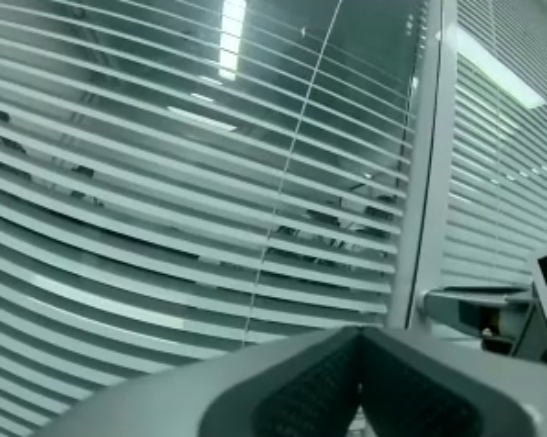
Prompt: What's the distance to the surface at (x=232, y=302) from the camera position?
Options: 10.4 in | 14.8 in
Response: 10.4 in

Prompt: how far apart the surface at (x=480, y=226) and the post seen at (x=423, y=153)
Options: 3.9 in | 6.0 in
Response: 6.0 in

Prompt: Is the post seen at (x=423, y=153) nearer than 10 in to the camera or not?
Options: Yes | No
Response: No

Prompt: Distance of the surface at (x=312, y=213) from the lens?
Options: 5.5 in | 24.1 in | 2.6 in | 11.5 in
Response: 11.5 in

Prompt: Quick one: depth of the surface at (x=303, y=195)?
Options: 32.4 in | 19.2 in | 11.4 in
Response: 11.4 in

